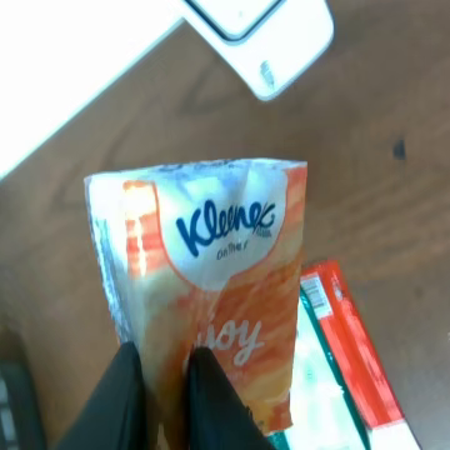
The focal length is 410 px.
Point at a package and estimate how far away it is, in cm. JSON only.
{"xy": [324, 285], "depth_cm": 32.1}
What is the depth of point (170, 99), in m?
0.447
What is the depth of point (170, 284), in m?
0.079
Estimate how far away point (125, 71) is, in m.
0.491
